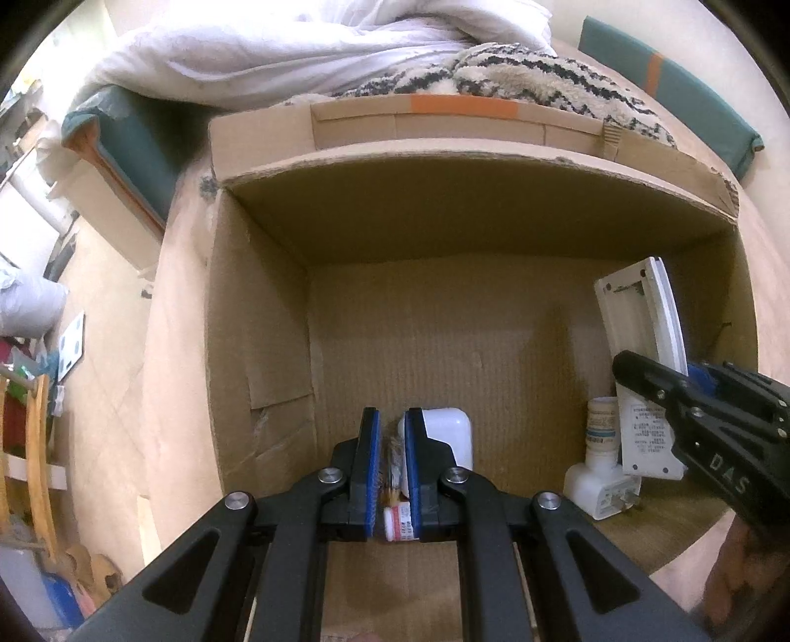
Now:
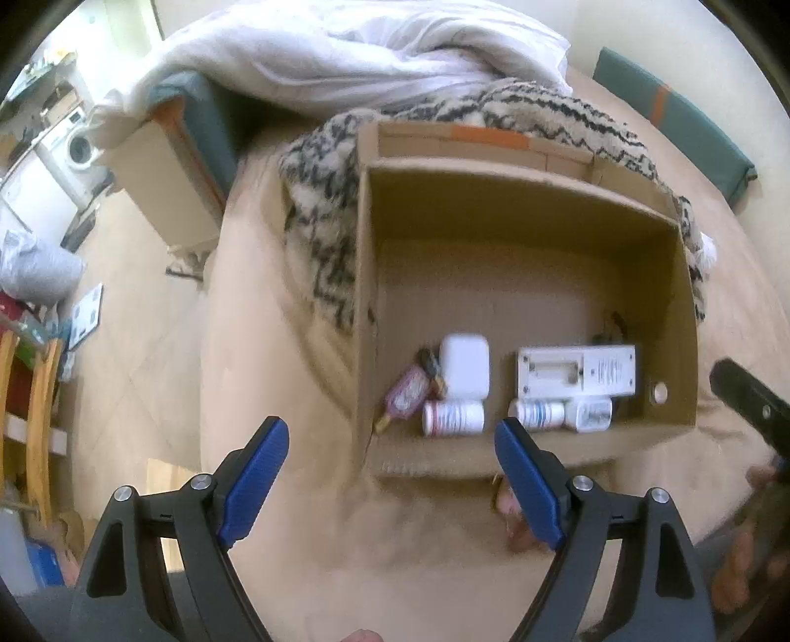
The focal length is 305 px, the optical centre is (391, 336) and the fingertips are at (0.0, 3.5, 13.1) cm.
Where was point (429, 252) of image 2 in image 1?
[380, 282]
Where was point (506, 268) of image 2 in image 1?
[498, 294]
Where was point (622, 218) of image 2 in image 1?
[663, 211]
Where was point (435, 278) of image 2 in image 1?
[390, 320]
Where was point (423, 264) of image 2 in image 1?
[372, 303]
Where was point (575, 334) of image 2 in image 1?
[598, 382]
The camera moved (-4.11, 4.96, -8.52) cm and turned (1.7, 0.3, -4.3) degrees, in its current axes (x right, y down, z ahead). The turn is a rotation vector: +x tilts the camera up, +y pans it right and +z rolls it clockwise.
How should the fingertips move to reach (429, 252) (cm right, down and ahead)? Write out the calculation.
Match in image 1: (380, 282)
Lens distortion: small
Without the rotation = (380, 282) rotated by (-1.7, -0.3, 4.3) degrees = (382, 291)
Parallax in x = 382 - 429 = -47 px
Pixels from centre = 382 - 391 = -9 px
Depth = (focal length * move right - pixels from centre * move ahead) / parallax = (305 * (-4.11) - (-9) * (-8.52)) / (-47) = (-1253.55 - 76.68) / (-47) = -1330.23 / (-47) = 28.3 cm
Right of the camera: about 3.7 cm
Down from the camera: about -8.0 cm
Offset = (right, down, depth) - fingertips = (3.7, -8.0, 28.3) - (0.0, 3.5, 13.1) = (3.7, -11.5, 15.2) cm
Between the fingers? no
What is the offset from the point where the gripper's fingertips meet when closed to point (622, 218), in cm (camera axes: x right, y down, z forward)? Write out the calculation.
Match in image 1: (663, 211)
Lens distortion: too large to triangulate
Estimated depth: about 19.0 cm
Right of the camera: about 19.7 cm
Down from the camera: about -10.1 cm
Offset = (right, down, depth) - fingertips = (19.7, -10.1, 19.0) - (0.0, 3.5, 13.1) = (19.7, -13.6, 5.9) cm
Between the fingers? no
